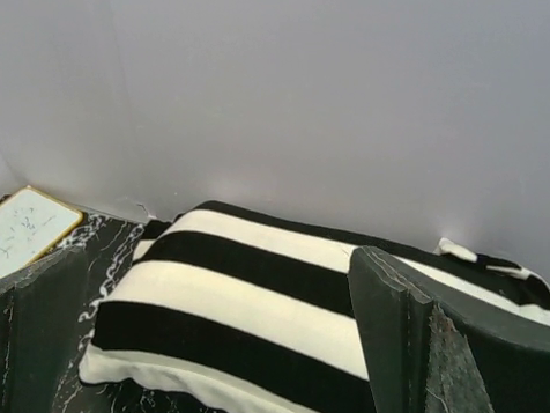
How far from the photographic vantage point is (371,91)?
60.8 cm

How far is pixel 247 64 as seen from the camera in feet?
2.102

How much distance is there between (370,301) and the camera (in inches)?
5.20

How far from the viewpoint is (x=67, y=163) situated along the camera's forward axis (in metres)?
0.939

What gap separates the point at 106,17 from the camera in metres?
0.662

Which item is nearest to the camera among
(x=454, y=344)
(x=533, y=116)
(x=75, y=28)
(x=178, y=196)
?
(x=454, y=344)

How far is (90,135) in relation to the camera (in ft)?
2.800

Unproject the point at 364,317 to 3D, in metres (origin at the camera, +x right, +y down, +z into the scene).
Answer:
(0.026, 0.033, 0.137)

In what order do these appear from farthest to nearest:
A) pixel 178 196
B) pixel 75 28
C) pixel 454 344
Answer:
pixel 178 196, pixel 75 28, pixel 454 344

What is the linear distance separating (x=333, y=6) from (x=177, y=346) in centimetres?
45.7

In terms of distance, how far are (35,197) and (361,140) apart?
2.518 ft

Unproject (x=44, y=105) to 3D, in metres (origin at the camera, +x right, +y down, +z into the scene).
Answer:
(-0.442, -0.193, 0.839)

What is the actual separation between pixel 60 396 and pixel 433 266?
590 millimetres

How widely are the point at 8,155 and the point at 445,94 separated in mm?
926

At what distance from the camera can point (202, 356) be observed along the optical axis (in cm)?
55.8

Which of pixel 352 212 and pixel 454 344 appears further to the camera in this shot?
pixel 352 212

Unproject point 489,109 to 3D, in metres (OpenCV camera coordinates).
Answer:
(0.261, -0.119, 0.570)

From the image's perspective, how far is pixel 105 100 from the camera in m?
0.777

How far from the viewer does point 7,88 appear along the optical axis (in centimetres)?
84.1

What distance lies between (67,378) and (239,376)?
0.334 m

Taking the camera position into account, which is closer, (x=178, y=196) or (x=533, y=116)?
(x=533, y=116)

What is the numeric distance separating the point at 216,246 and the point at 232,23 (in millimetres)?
302

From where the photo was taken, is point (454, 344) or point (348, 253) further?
point (348, 253)
